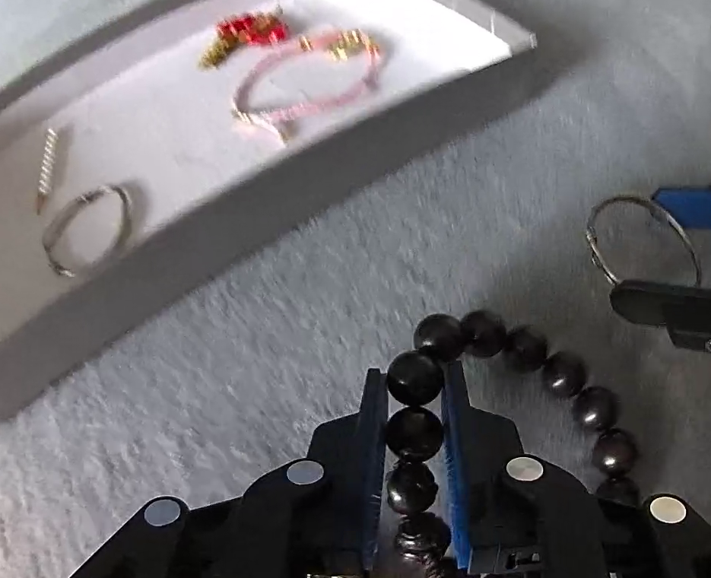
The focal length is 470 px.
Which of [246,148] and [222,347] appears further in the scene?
[246,148]

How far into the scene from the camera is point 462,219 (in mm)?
169

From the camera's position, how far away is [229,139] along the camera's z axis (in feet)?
0.658

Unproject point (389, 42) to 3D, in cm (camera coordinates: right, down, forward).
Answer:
(1.6, -13.5, 23.3)

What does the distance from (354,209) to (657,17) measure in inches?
11.88

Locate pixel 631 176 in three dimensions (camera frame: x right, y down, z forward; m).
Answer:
(0.120, -0.049, 0.175)

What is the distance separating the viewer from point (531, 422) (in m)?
0.128

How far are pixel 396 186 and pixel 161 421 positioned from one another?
12.1 cm

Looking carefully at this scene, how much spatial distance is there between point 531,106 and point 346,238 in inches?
4.62

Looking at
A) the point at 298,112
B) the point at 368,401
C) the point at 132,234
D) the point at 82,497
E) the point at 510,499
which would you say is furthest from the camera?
the point at 298,112

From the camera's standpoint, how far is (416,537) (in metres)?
0.102

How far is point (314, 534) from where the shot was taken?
69 mm

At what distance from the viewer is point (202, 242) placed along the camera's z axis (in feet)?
0.476

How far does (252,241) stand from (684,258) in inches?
6.51

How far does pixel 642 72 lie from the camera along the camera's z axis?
8.57 inches

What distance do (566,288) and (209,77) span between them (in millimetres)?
208

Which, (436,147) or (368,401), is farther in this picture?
(436,147)

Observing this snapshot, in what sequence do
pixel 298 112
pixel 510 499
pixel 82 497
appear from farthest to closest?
1. pixel 298 112
2. pixel 82 497
3. pixel 510 499

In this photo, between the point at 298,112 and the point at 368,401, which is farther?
the point at 298,112

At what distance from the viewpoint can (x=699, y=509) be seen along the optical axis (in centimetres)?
10.3

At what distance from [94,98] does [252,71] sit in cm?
10.5

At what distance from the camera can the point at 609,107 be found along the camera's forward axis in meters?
0.200

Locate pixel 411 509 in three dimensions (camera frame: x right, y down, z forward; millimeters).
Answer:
(12, 55, 107)
